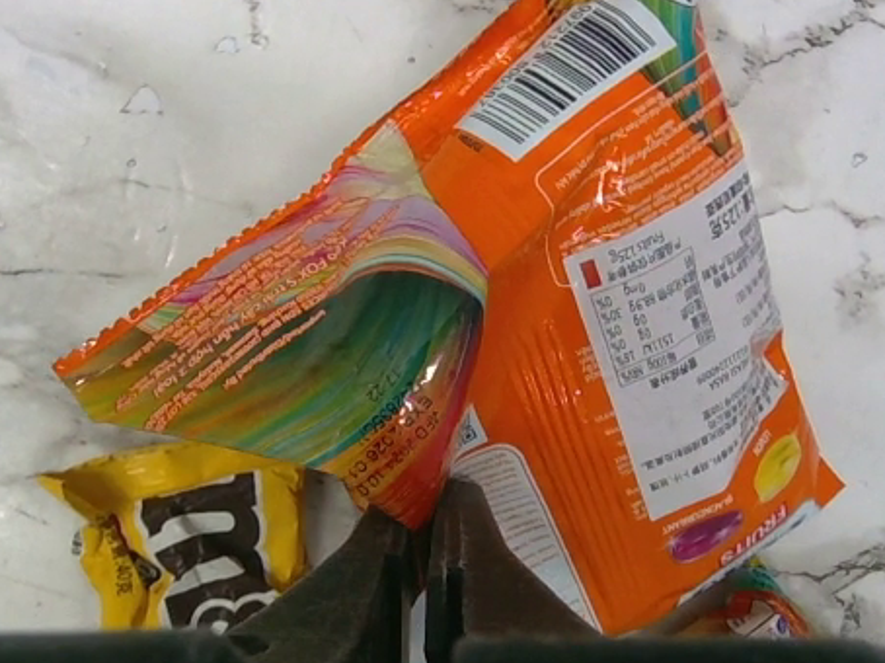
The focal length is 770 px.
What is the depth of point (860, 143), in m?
0.20
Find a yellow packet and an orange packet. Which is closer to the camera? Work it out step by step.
Yellow packet: pixel (192, 537), depth ≈ 15.9 cm
Orange packet: pixel (550, 201), depth ≈ 13.1 cm
Compare the depths: 13.1 < 15.9
Closer to the camera: orange packet
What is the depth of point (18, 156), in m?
0.16
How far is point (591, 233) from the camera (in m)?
0.14
